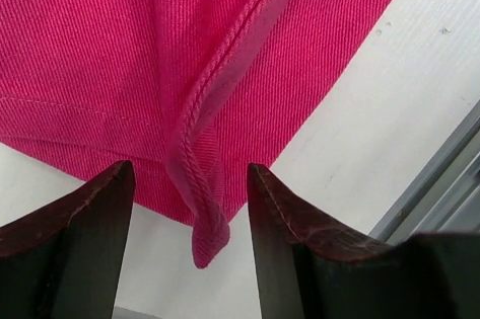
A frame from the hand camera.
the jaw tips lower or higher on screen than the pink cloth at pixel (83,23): lower
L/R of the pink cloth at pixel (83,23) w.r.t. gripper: left
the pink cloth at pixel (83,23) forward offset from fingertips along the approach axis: 4.8 centimeters
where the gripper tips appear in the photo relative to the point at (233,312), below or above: above
